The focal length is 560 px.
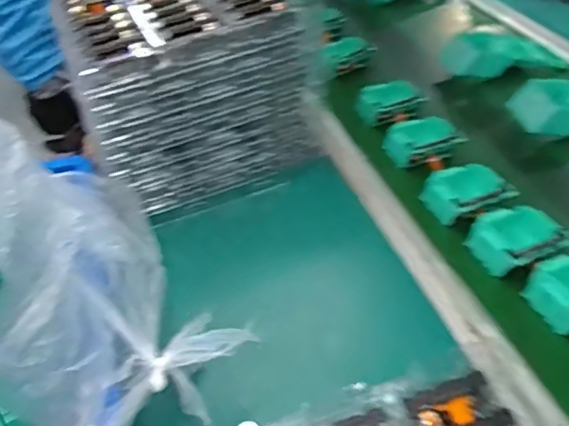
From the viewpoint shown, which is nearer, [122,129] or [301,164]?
[122,129]

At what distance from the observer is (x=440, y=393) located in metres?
0.418

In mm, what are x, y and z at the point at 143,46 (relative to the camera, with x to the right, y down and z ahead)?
(-151, -179, 605)

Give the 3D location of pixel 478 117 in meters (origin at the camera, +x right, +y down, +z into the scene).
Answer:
(0.290, -0.143, 0.839)

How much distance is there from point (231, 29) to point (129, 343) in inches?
13.47

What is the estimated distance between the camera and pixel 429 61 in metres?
1.227

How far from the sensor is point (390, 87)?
2.703 ft

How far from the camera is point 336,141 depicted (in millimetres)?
729

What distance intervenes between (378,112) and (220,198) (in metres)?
0.266

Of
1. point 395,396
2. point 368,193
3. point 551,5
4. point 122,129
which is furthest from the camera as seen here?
point 551,5

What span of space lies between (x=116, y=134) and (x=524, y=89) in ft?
1.781

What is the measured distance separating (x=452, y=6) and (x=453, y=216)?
28.46 inches

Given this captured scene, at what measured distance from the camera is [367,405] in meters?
0.413

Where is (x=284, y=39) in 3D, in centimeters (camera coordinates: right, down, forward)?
(0.0, -19.6, 63.4)

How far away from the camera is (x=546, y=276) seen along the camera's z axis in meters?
0.543

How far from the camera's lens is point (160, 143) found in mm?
628

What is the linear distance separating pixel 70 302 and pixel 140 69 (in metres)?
0.269

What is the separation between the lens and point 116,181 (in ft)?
2.057

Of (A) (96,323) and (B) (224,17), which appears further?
(B) (224,17)

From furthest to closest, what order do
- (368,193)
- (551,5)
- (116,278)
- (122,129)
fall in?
(551,5) → (368,193) → (122,129) → (116,278)

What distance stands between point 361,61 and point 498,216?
0.426m

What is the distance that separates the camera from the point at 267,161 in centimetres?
69.7

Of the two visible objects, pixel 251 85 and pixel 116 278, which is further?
pixel 251 85
